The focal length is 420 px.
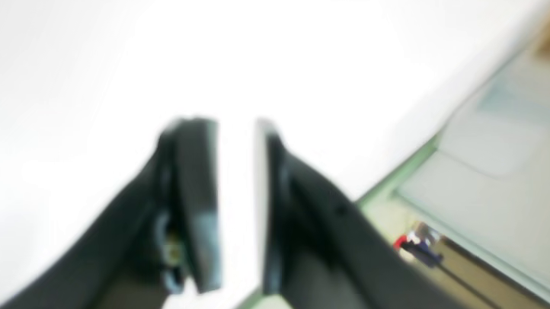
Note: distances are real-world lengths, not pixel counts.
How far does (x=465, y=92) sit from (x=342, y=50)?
1.137 ft

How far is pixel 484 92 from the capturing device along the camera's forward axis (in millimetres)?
626

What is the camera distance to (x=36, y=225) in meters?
0.163

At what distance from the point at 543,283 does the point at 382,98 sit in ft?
1.141

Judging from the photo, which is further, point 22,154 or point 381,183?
point 381,183

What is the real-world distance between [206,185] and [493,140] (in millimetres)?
643

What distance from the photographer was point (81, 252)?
7.0 cm

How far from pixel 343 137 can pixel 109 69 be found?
0.224 metres

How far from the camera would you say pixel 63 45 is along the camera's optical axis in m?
0.133

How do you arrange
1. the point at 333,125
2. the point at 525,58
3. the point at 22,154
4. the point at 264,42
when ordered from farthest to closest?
1. the point at 525,58
2. the point at 333,125
3. the point at 264,42
4. the point at 22,154

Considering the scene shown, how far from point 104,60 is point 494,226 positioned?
0.555 metres

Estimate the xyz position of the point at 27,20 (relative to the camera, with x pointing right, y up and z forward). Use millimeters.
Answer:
(-75, 40, 121)

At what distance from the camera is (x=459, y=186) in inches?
23.54

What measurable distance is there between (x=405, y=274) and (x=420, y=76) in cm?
35.1

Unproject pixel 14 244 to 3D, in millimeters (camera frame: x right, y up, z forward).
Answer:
(-107, -37, 160)

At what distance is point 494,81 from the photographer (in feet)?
2.058

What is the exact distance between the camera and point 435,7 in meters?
0.329

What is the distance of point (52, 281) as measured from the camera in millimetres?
62

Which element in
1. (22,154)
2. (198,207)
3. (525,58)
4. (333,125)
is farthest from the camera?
(525,58)

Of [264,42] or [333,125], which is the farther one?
[333,125]

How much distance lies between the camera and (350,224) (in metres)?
0.080

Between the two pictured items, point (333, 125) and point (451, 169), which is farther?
point (451, 169)

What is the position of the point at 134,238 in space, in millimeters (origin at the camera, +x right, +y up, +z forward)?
(-26, -16, 75)
